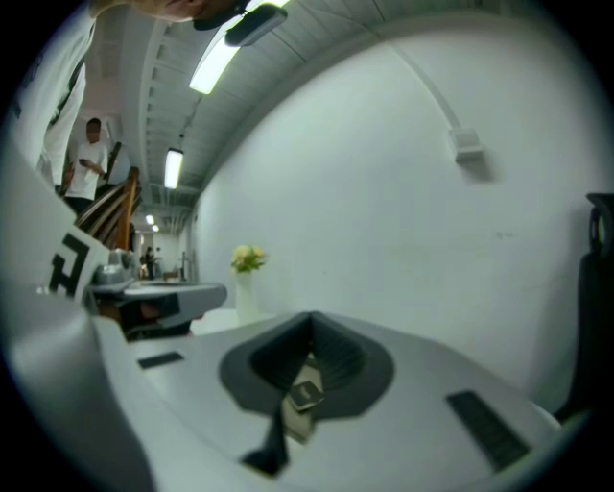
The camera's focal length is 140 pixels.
What's farther from the viewpoint: the spot at (209, 177) or the vase at pixel (247, 289)?
the spot at (209, 177)

Along the viewing direction, how far away is the spot at (234, 191)?
1175 mm

How far back from the lens is the spot at (187, 188)?
2545 mm

How much more depth does the spot at (335, 192) have than the spot at (390, 278)?
137 mm

How far does the spot at (254, 275) lie from the point of view of this shot?
870 mm

Give me the depth of the spot at (209, 228).
1666 mm

